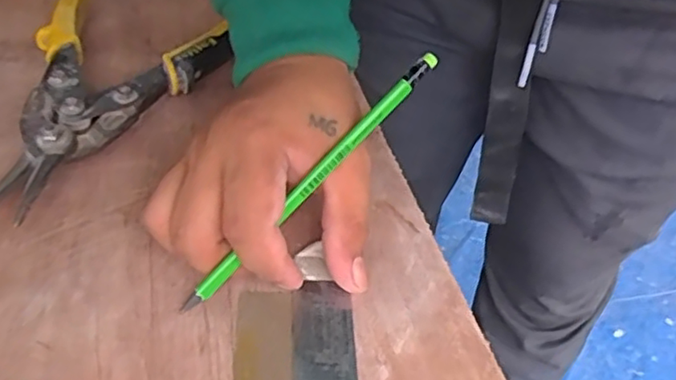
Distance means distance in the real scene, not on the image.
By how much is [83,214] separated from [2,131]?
0.089 metres

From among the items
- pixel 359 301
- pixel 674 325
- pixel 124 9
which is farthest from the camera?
pixel 674 325

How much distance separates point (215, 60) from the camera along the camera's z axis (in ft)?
1.336

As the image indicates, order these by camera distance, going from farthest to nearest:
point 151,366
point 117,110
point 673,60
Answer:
point 673,60, point 117,110, point 151,366

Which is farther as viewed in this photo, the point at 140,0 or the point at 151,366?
the point at 140,0

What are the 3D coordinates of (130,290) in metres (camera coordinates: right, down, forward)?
(-0.097, 0.047, 0.286)

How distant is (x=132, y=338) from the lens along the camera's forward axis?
267 millimetres

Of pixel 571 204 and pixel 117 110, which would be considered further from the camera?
pixel 571 204

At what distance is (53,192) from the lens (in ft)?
1.058

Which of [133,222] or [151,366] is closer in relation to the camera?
[151,366]

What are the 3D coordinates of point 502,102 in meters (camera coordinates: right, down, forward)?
(0.129, -0.069, 0.481)

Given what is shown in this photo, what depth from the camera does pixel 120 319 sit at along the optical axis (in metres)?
0.273

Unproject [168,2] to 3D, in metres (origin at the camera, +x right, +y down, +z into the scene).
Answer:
(-0.137, -0.152, 0.496)

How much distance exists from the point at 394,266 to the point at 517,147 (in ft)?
0.814

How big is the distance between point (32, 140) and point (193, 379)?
0.534 ft

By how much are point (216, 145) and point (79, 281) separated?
0.091 m

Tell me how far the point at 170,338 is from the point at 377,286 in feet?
0.331

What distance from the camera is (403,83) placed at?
0.293 m

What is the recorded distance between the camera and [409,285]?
308 millimetres

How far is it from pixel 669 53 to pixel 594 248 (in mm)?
187

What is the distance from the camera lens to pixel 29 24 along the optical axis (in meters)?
0.451

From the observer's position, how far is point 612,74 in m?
0.443

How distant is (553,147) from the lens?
50.9 cm
